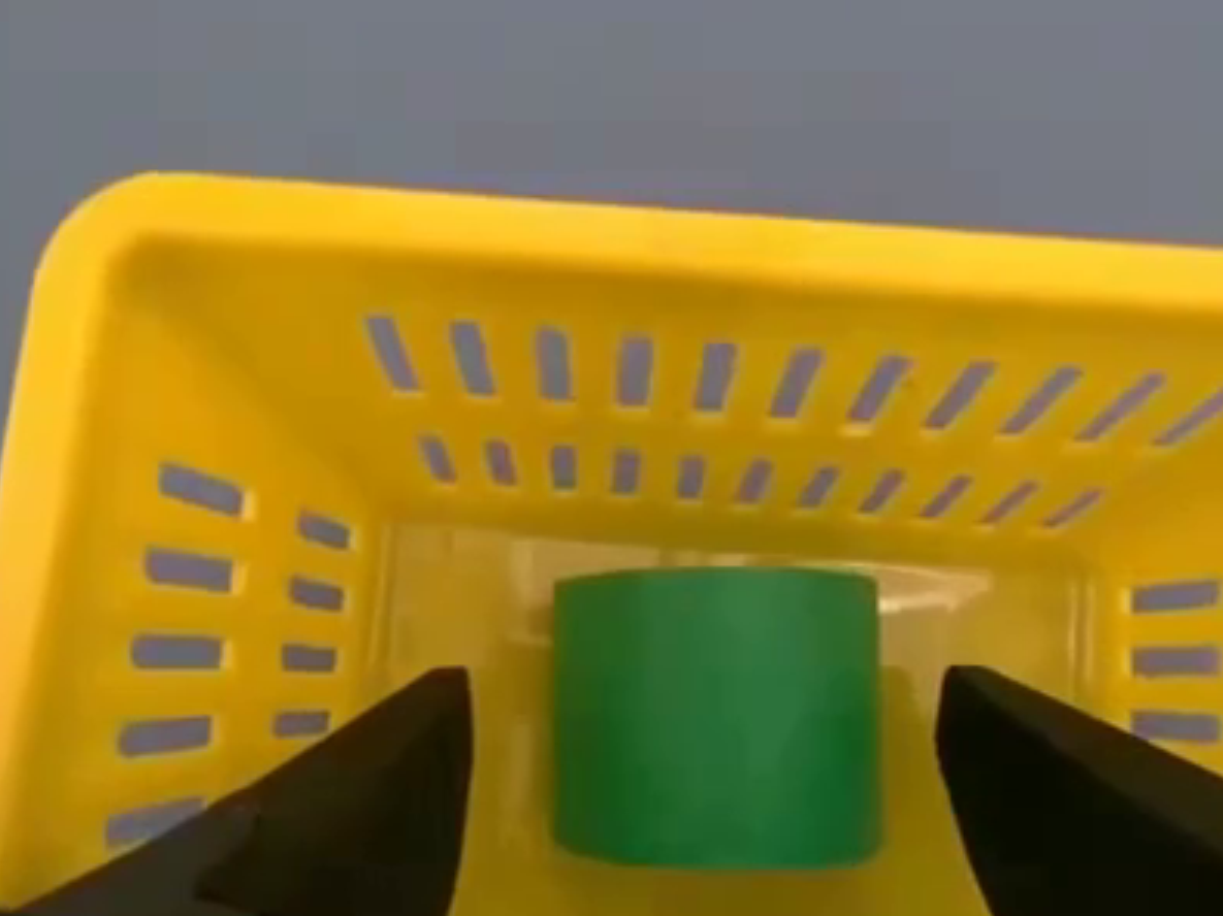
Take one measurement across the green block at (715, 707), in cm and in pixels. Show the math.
Real size ≈ 2.9 cm
Edge pixels: (715, 567), (715, 868)
Size in the image = 868 - 567 = 301 px
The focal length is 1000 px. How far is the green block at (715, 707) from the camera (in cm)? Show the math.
Depth = focal length * real size / size in the image = 1000 * 2.9 / 301 = 9.6 cm
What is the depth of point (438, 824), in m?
0.09
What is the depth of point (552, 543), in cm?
12.0
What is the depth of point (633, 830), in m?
0.10
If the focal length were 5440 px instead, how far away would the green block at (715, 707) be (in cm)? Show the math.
Depth = focal length * real size / size in the image = 5440 * 2.9 / 301 = 52.4 cm
